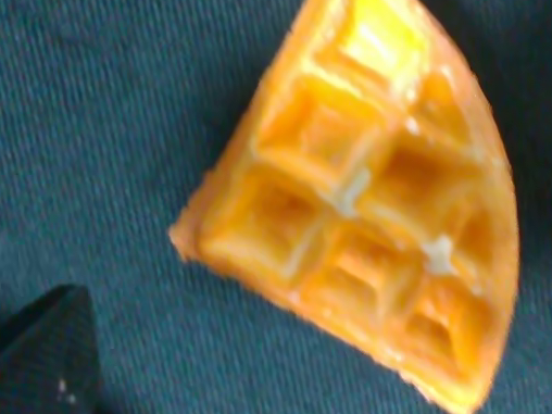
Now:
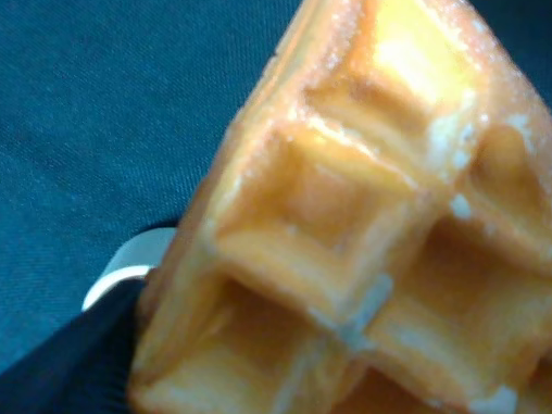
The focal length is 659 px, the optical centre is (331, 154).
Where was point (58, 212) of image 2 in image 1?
out of view
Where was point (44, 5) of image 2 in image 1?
out of view
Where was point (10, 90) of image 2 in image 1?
out of view
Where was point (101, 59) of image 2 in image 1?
out of view
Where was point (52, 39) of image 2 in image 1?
out of view
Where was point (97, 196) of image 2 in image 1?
out of view
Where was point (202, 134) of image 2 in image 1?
out of view
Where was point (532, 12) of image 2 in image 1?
out of view
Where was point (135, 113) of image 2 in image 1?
out of view
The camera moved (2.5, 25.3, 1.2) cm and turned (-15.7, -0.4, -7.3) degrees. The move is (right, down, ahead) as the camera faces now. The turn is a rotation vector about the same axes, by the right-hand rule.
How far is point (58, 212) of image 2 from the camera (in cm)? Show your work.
Match in image 1: out of view, so can't triangulate
Depth by eye ≈ 29.0 cm
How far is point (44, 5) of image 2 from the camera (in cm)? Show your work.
Match in image 1: out of view, so can't triangulate
Depth by eye ≈ 26.0 cm
